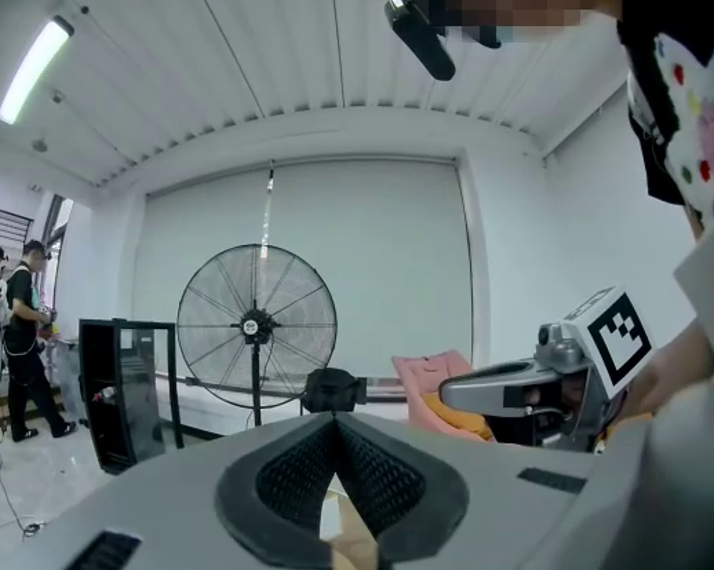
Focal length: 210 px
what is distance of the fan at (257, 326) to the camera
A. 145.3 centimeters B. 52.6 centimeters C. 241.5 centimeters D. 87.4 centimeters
D
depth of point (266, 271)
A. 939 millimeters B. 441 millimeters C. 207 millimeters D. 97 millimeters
A
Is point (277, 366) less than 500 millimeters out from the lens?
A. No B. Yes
A
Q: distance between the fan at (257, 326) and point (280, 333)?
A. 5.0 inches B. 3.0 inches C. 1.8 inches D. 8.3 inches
A
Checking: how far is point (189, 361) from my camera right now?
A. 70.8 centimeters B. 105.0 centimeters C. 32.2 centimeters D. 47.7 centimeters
A
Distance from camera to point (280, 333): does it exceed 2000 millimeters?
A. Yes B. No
B
